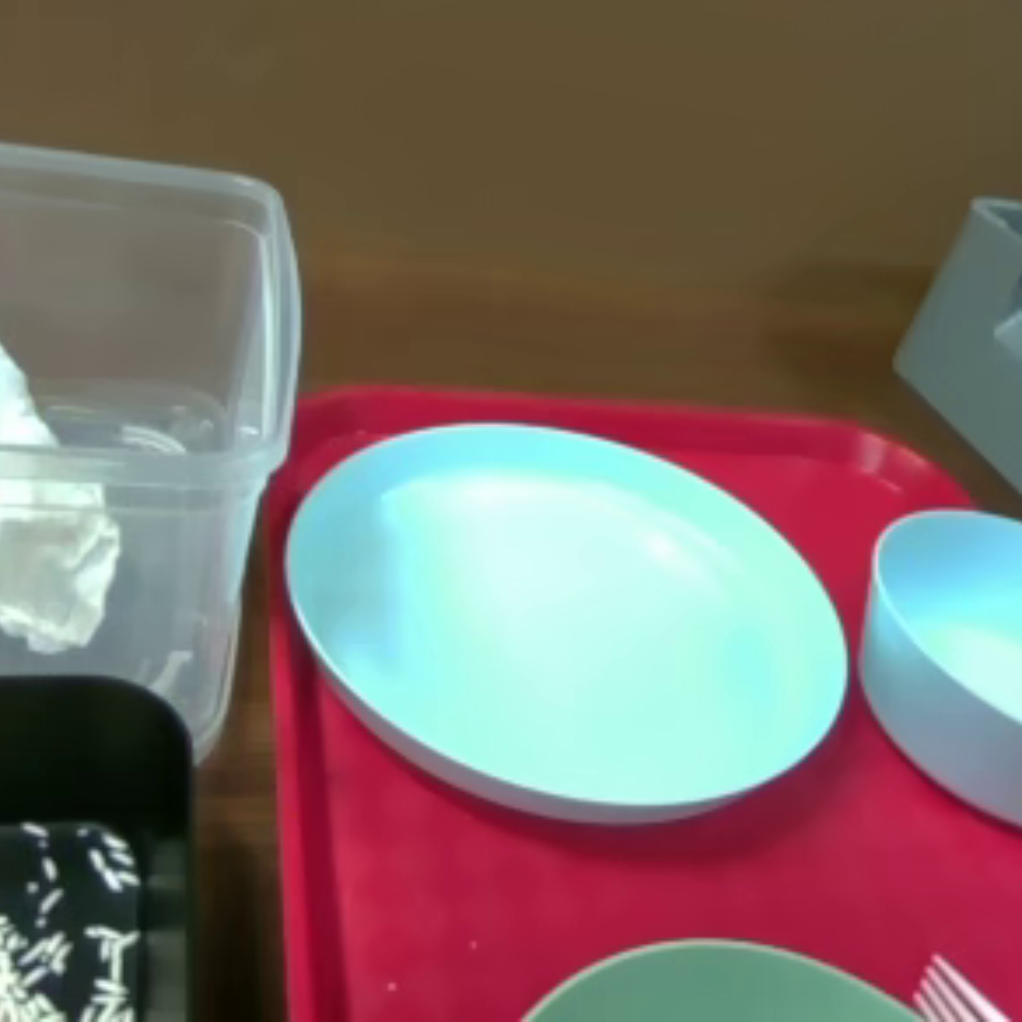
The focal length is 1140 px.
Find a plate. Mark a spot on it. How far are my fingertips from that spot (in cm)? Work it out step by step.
Where the fingertips would meet: at (512, 797), depth ≈ 9.5 cm
Plate: at (572, 624), depth ≈ 38.3 cm
Ahead = object depth - fingertip depth = 38.3 - 9.5 = 28.8 cm
Right of the fingertips ≈ 1.7 cm
Down from the fingertips ≈ 4.4 cm
Total distance = √(ahead² + right² + down²) = √(28.8² + 1.7² + 4.4²) = 29.2 cm
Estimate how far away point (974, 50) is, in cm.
64.0
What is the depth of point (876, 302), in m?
0.713
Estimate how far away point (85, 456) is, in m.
0.245
